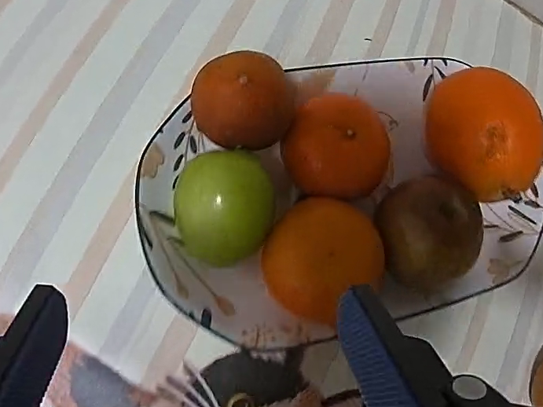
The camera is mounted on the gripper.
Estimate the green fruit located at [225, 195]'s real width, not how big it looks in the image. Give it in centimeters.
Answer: 4.9 cm
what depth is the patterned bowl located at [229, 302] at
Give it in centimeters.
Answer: 25.6 cm
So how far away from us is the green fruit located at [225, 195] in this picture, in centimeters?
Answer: 23.0 cm
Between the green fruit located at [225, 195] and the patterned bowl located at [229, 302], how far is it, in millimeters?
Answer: 66 mm
